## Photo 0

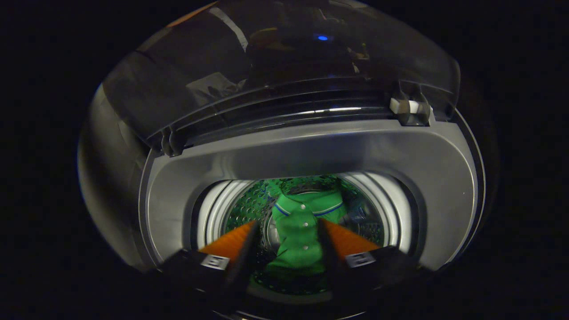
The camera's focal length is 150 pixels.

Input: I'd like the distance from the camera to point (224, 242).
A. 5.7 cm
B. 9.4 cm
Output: B
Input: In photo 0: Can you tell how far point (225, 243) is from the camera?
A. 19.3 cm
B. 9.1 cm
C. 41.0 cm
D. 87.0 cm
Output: B
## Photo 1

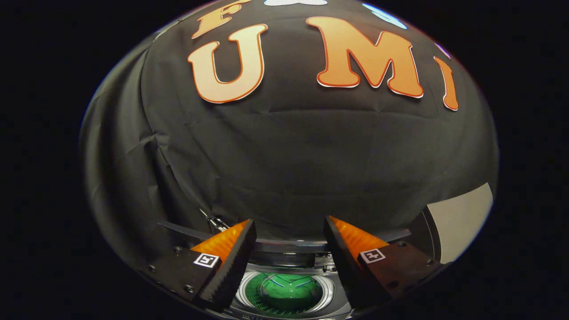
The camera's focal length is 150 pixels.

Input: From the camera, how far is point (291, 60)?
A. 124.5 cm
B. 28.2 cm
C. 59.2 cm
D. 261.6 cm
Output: B
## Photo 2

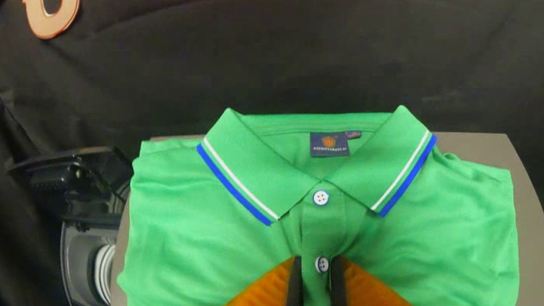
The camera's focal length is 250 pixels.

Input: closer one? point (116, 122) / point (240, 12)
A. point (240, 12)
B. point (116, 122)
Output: A
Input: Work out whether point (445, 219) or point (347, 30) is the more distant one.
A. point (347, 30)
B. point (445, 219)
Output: A
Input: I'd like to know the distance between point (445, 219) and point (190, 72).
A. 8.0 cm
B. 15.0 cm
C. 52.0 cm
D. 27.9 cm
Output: C
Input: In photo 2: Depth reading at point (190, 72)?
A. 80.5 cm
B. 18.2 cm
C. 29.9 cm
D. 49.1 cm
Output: D
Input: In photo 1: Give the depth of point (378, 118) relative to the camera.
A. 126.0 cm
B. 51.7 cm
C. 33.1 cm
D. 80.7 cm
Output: C
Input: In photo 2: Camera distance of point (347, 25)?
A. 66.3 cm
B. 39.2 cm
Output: B
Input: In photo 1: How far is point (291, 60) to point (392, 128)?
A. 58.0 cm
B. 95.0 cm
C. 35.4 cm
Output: C
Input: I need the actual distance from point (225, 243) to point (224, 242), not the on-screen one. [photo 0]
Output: 0.4 cm
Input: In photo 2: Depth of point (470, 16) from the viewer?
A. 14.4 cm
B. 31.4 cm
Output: B
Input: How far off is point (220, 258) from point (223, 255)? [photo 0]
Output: 1.0 cm
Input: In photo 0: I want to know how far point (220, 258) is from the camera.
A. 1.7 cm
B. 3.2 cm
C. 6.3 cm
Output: C
